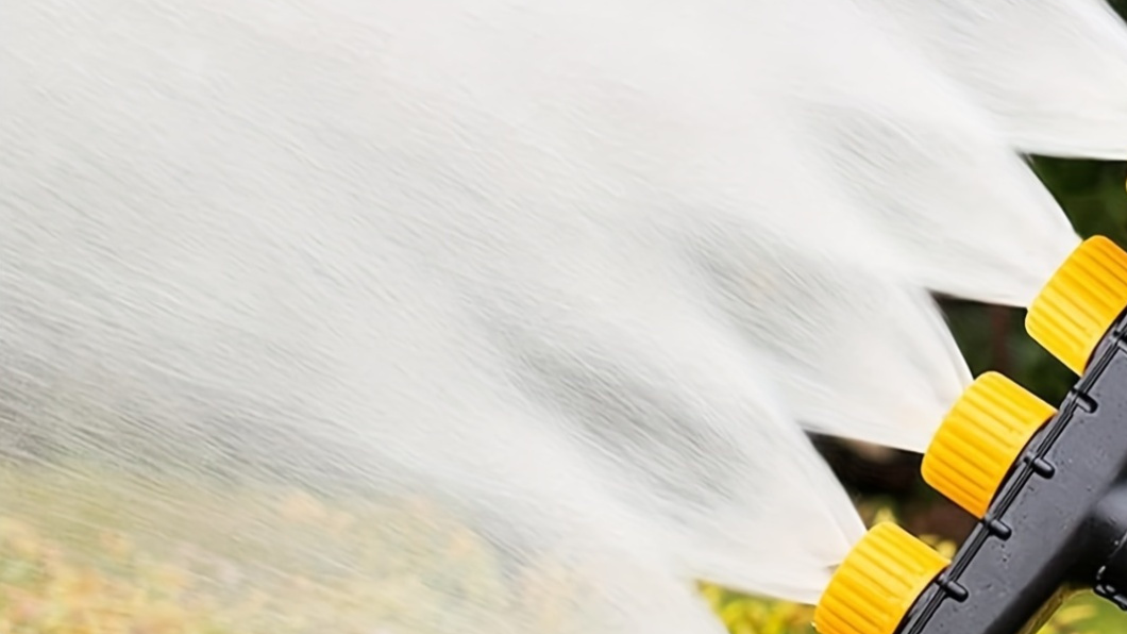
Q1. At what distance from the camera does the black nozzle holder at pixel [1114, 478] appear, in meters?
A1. 0.951

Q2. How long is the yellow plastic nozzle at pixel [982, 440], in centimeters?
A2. 4.4

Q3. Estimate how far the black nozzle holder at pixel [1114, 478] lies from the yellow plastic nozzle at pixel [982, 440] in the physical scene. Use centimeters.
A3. 4.5

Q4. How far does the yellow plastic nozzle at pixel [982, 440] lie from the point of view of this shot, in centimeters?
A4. 95.6

